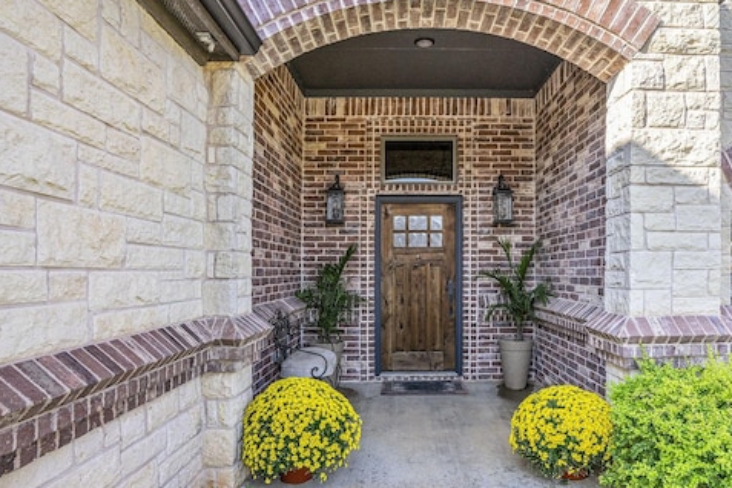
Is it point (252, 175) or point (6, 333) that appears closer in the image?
point (6, 333)

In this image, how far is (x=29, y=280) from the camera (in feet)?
5.53

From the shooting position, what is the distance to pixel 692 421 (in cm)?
218

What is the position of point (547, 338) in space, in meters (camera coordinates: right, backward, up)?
(1.83, -4.63, -0.95)

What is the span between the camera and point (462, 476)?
2.97 meters

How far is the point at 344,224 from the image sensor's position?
5460mm

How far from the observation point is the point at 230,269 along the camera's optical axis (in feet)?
9.80

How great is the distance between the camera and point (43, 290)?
174cm

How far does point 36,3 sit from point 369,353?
438 centimetres

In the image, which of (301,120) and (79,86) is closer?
(79,86)

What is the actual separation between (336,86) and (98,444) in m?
4.31

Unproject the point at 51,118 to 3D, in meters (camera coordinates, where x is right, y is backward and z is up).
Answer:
(-1.08, -1.78, 0.43)

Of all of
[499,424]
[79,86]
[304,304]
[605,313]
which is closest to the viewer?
[79,86]

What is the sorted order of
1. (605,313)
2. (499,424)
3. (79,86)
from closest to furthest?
(79,86) → (605,313) → (499,424)

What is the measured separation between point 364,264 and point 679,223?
329 centimetres

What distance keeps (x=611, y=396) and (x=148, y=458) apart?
2527mm

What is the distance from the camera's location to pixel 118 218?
2160 mm

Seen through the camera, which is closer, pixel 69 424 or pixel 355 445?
pixel 69 424

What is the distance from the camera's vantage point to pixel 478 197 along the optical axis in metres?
5.36

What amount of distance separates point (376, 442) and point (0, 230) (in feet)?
9.13

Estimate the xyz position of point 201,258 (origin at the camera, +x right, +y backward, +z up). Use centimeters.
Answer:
(-96, -294, -9)

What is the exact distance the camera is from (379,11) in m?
3.04

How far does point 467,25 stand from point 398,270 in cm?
296
